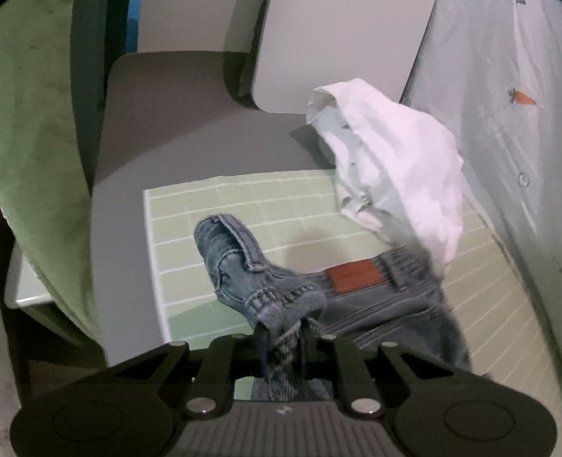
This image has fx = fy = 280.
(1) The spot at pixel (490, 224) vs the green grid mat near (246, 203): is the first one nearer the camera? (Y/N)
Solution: N
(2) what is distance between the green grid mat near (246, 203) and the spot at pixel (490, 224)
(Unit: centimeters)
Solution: 54.2 centimeters
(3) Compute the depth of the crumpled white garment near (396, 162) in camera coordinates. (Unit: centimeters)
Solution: 37.0 centimeters
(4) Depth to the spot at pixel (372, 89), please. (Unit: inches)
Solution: 16.9 inches
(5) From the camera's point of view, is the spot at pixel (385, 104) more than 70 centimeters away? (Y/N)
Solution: N
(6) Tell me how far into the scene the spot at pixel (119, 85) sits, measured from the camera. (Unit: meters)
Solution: 0.461 meters
